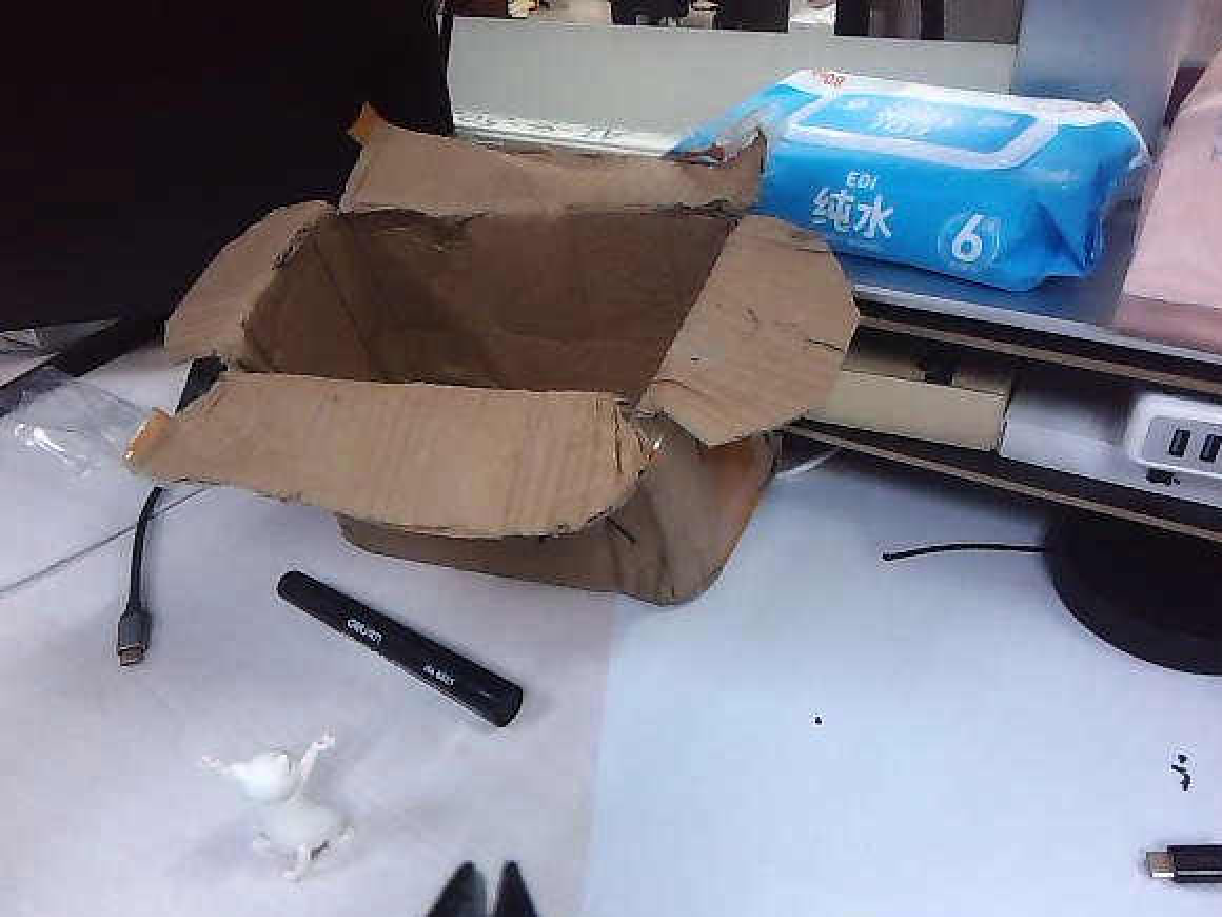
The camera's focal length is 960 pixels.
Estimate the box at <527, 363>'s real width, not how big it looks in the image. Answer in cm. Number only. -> 19.6
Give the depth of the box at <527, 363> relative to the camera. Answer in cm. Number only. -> 47.1
